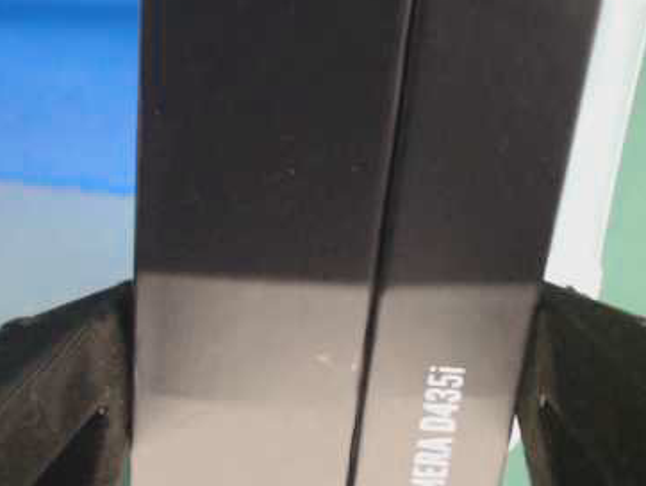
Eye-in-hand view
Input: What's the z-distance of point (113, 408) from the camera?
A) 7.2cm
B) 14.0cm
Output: B) 14.0cm
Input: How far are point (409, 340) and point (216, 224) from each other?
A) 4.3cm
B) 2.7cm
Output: B) 2.7cm
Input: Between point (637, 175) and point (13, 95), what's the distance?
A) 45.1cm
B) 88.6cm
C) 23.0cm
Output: C) 23.0cm
